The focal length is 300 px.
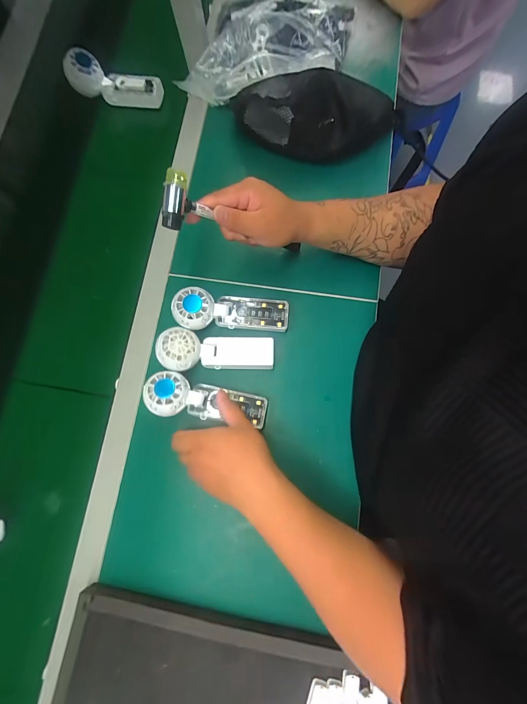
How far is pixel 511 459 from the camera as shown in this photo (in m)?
0.180

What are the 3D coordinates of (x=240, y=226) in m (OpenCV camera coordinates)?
(-0.029, -0.159, 0.375)

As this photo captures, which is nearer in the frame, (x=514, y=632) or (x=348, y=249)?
(x=514, y=632)

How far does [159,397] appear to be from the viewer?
39.9 cm

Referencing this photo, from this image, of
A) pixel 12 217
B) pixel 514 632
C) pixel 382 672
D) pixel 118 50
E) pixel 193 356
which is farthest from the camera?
pixel 12 217

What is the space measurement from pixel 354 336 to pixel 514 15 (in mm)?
875

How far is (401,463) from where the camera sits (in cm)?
27.6

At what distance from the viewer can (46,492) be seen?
1.670 feet

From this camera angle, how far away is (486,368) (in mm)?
206

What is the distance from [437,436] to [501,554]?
76mm

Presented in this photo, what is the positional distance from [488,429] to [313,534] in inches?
7.63

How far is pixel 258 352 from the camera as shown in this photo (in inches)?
17.39

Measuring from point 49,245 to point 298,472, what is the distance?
1.369 meters

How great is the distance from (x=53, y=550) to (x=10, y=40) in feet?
4.771

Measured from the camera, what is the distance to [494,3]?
24.00 inches

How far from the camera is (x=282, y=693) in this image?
1.223 feet

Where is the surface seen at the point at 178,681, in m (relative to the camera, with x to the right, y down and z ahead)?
(-0.109, 0.422, 0.379)

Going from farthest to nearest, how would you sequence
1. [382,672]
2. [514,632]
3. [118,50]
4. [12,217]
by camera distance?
[12,217] > [118,50] > [382,672] > [514,632]

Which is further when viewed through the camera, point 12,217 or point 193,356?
point 12,217

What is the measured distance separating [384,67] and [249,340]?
2.010 feet

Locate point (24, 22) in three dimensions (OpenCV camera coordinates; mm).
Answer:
(-734, -1010, 911)

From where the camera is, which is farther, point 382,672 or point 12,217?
point 12,217

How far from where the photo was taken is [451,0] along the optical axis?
607mm
